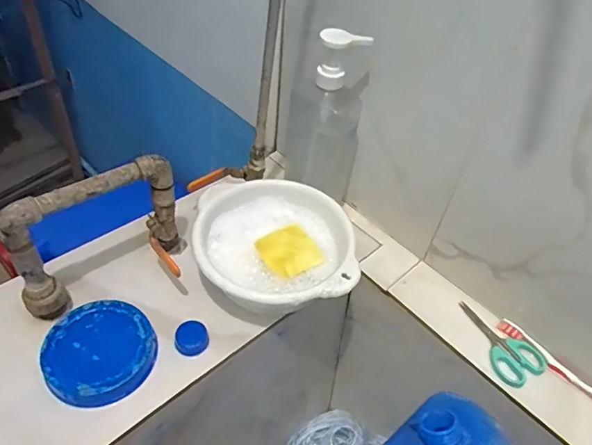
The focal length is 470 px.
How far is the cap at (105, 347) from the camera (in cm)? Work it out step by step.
Opposite edges: (39, 353), (157, 353)
True size parallel to the image plane ≈ 13.6 cm
Size in the image = 157 − 39 = 118 px
Depth = focal length × true size / size in the image = 470 × 13.6 / 118 = 54.2 cm
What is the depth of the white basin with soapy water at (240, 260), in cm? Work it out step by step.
Opposite edges: (191, 244), (355, 244)
True size parallel to the image plane ≈ 22.1 cm
Size in the image = 355 − 191 = 164 px
Depth = focal length × true size / size in the image = 470 × 22.1 / 164 = 63.3 cm
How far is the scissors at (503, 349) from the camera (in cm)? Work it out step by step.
Opposite edges: (459, 306), (546, 362)
True size parallel to the image plane ≈ 13.2 cm
Size in the image = √((546 − 459)² + (362 − 306)²) = 103 px
Depth = focal length × true size / size in the image = 470 × 13.2 / 103 = 60.2 cm
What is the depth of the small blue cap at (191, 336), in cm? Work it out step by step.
Opposite edges: (191, 319), (191, 356)
True size parallel to the image plane ≈ 4.5 cm
Size in the image = 356 − 319 = 37 px
Depth = focal length × true size / size in the image = 470 × 4.5 / 37 = 57.2 cm
